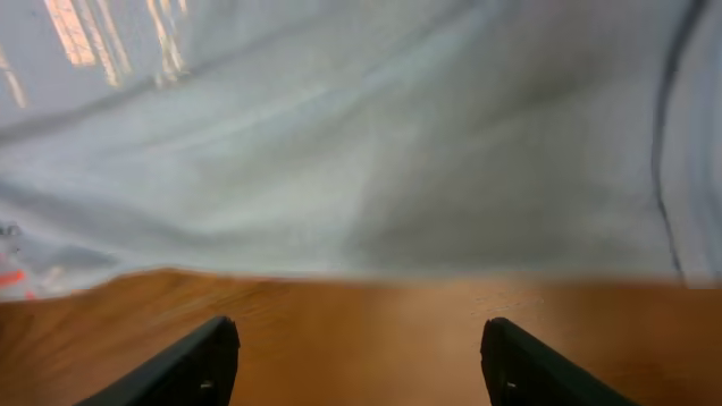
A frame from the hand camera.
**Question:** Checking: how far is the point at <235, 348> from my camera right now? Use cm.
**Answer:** 9.5

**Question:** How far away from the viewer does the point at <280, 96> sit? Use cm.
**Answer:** 17.1

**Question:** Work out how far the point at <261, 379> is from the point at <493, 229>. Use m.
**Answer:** 0.187

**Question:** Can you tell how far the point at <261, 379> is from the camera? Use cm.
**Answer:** 25.0

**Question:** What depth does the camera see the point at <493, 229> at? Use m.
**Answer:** 0.166

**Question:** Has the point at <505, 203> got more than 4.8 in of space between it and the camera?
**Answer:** Yes.

